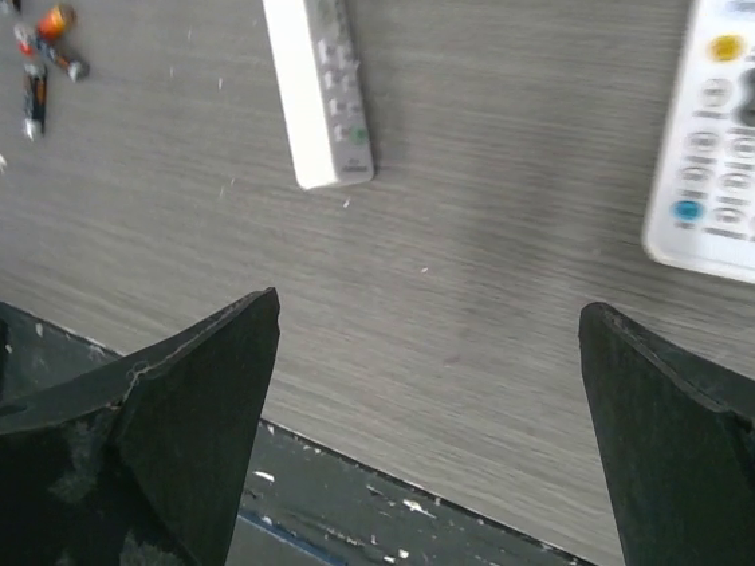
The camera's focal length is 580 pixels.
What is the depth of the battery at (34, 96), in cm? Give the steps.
Physical size ≈ 4.5 cm
Edges: (34, 138), (35, 63)
Apparent size = √((35 - 34)² + (138 - 63)²) = 75 px
Depth = focal length · physical size / apparent size = 580 · 4.5 / 75 = 34.8 cm
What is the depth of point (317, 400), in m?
0.298
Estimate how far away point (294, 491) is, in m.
0.313
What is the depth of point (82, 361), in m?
0.372
